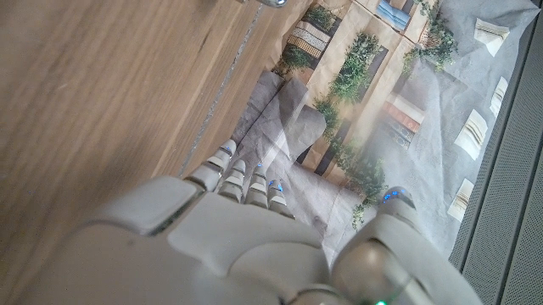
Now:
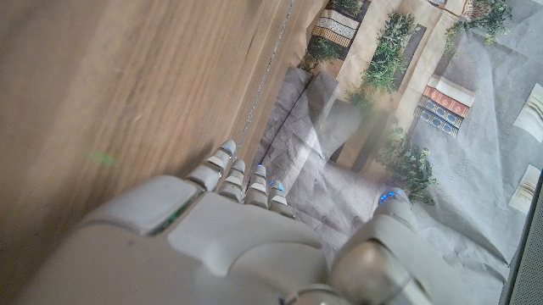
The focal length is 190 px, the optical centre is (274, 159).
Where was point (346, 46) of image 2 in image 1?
[317, 57]
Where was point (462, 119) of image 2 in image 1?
[414, 134]
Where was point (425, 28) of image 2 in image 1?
[387, 50]
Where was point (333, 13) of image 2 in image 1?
[307, 25]
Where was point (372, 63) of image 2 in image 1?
[340, 75]
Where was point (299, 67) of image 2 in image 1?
[272, 71]
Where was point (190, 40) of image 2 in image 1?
[124, 28]
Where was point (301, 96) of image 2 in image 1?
[273, 98]
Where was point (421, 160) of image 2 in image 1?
[376, 167]
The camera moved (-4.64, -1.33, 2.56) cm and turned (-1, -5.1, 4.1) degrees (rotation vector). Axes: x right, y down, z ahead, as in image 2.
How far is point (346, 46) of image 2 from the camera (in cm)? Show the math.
Match in image 1: (317, 57)
Lens distortion: small, but non-square pixels can throw off triangulation
Estimated depth ~ 57.8 cm
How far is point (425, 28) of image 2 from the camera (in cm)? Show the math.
Match in image 1: (387, 50)
Lens distortion: small, but non-square pixels can throw off triangulation
Estimated depth ~ 58.1 cm
